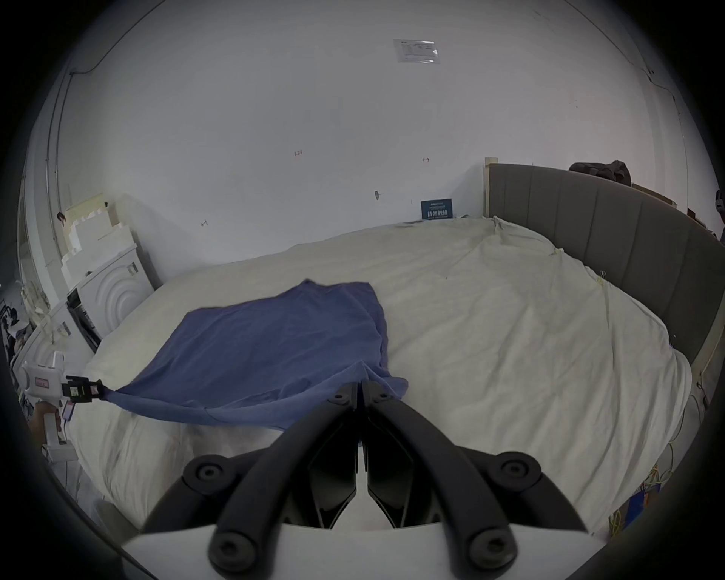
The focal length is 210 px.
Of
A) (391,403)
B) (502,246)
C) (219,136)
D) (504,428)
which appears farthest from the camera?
(219,136)

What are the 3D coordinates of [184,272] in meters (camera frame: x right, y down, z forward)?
(-1.186, -0.120, 1.107)

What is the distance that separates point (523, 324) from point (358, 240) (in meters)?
0.71

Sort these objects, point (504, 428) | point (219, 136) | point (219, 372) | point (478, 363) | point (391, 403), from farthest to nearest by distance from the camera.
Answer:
1. point (219, 136)
2. point (219, 372)
3. point (478, 363)
4. point (504, 428)
5. point (391, 403)

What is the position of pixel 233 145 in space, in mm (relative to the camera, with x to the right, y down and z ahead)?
(-650, -731, 790)

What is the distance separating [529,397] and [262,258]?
1120 mm

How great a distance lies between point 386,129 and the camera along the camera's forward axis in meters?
0.83

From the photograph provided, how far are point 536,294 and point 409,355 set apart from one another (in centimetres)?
35.4

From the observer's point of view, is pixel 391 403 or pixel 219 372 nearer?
pixel 391 403

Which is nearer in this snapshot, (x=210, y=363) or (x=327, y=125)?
(x=210, y=363)

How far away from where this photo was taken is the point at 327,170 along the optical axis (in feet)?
3.03

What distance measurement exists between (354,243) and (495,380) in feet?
2.42

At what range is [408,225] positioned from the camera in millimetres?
973

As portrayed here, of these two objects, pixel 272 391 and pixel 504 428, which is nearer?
pixel 504 428

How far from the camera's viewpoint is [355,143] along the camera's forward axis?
0.86 m

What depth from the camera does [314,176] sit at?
3.053 ft

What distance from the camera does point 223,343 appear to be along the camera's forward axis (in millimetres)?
432

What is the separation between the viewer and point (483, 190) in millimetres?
999

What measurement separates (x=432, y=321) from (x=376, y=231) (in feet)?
2.21

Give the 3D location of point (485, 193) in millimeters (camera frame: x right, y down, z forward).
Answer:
(675, -533, 986)

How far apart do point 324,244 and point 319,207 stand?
218mm

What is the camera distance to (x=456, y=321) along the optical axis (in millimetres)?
401

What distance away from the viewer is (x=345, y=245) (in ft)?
2.92
